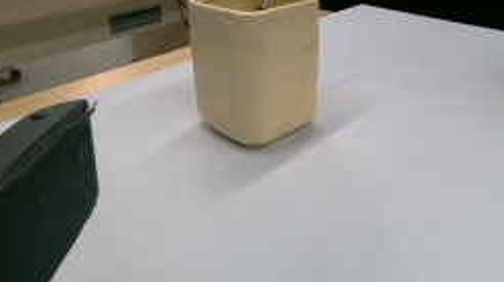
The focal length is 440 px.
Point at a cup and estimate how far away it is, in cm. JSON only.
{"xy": [257, 61], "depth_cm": 30.8}
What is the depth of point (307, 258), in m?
0.243
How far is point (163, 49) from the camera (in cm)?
203.1
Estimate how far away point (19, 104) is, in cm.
48.3
